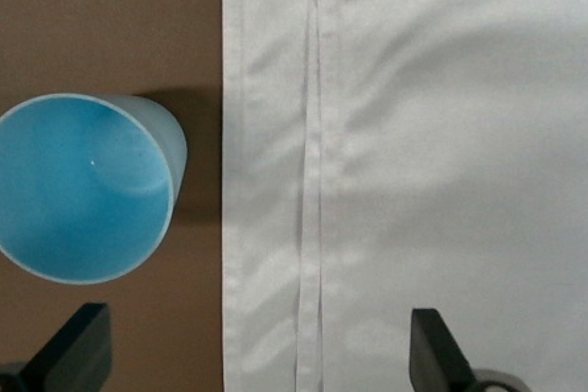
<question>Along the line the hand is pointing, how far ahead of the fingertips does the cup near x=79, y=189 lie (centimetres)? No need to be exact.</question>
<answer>Something like 10 centimetres.</answer>
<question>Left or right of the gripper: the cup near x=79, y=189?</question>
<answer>Confirmed: left.</answer>
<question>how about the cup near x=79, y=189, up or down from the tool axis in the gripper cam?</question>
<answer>Go up to aim at the cup near x=79, y=189.</answer>
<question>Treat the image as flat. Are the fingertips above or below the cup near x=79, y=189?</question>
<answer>In the image, the fingertips are below the cup near x=79, y=189.</answer>
